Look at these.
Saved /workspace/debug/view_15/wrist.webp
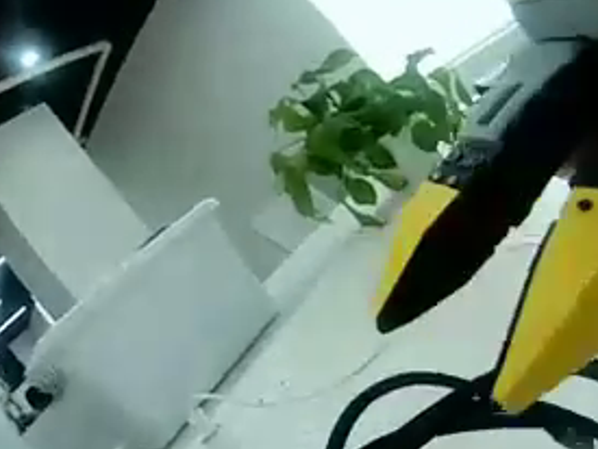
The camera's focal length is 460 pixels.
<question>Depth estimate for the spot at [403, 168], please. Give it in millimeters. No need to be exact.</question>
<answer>861</answer>
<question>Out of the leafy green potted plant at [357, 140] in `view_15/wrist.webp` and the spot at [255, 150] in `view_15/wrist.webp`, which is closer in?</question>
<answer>leafy green potted plant at [357, 140] in `view_15/wrist.webp`</answer>
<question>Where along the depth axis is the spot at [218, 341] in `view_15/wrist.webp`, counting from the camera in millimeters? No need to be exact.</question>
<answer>716</answer>
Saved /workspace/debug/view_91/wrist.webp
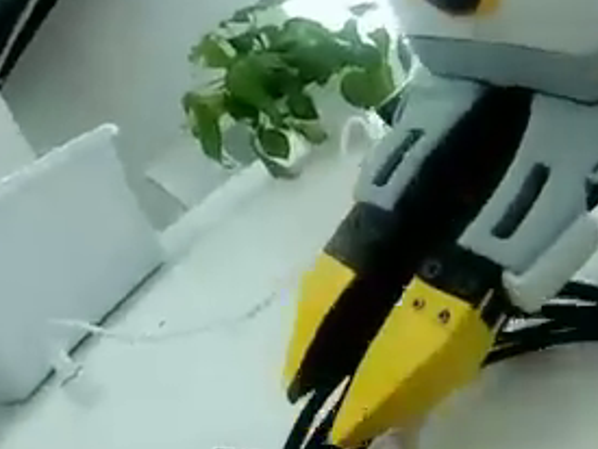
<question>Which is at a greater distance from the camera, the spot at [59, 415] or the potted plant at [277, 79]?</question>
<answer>potted plant at [277, 79]</answer>
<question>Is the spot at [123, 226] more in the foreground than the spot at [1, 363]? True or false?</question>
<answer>false</answer>
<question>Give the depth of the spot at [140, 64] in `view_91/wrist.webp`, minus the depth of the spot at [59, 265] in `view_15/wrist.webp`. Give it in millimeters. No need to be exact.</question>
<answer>426</answer>
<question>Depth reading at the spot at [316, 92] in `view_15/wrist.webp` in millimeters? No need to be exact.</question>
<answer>919</answer>
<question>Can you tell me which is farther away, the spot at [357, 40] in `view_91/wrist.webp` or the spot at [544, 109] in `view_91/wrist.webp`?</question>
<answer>spot at [357, 40] in `view_91/wrist.webp`</answer>
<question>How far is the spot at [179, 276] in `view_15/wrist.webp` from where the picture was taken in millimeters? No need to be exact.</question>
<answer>702</answer>
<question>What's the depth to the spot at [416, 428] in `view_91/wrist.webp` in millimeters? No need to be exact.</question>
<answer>148</answer>
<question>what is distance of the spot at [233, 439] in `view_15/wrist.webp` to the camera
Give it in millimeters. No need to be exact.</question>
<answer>454</answer>
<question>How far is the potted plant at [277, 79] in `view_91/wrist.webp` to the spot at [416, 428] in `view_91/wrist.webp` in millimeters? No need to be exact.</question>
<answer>660</answer>
